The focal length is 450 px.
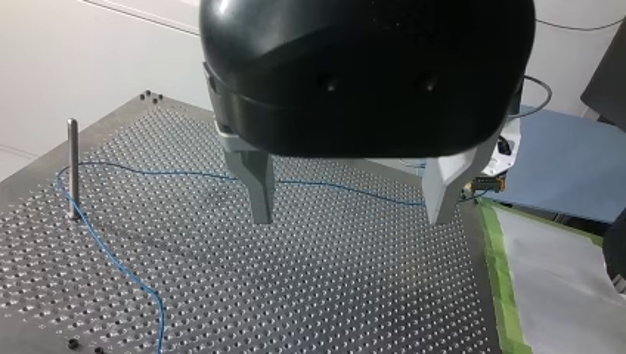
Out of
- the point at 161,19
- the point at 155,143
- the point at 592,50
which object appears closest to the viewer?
the point at 155,143

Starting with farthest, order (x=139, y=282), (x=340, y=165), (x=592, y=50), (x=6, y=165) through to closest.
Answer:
1. (x=6, y=165)
2. (x=592, y=50)
3. (x=340, y=165)
4. (x=139, y=282)

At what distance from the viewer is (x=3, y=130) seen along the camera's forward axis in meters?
1.740

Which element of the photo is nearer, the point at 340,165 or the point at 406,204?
the point at 406,204

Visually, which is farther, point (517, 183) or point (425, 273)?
point (517, 183)

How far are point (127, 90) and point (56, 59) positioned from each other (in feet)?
0.849

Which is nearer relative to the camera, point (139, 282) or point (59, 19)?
point (139, 282)

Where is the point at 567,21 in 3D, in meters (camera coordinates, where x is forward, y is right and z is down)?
(1.268, 0.704, -0.479)

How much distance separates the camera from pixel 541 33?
129.2 cm

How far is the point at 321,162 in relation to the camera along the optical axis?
3.248 ft

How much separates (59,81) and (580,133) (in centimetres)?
171.0

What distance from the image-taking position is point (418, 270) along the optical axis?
761mm

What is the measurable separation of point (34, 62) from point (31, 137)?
319 mm

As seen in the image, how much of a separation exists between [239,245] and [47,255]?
25.5 centimetres

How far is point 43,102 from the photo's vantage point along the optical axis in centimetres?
164.8

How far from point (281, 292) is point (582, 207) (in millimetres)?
805

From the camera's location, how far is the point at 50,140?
173.2 cm

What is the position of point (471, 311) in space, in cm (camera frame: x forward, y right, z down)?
(71.0, 24.2, 19.1)

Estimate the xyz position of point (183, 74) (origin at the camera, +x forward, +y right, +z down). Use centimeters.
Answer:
(151.1, -45.2, -39.2)

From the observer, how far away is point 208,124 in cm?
100.2

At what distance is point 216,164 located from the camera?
2.863 feet

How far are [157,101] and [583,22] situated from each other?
1171 millimetres

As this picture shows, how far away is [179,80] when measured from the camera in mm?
1525
